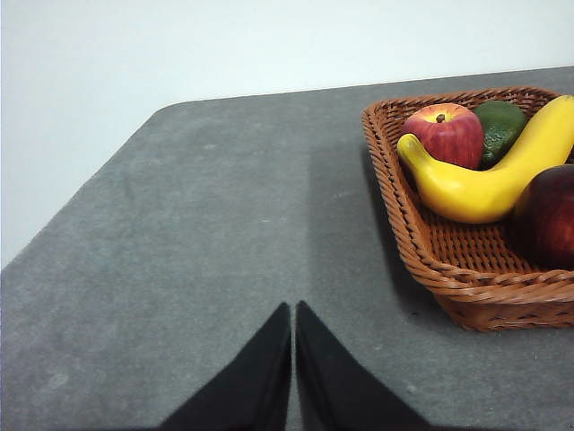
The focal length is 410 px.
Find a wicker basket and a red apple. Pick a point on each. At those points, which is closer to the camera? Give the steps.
Wicker basket: at (489, 289), depth ≈ 19.9 cm
Red apple: at (447, 127), depth ≈ 32.7 cm
Compare the depths: 19.9 < 32.7
Closer: wicker basket
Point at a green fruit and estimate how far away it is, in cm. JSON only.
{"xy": [503, 120], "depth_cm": 36.4}
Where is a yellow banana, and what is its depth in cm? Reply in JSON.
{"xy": [465, 195], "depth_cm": 29.3}
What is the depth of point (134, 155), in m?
0.543
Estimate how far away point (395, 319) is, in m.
0.266
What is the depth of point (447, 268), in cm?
20.8
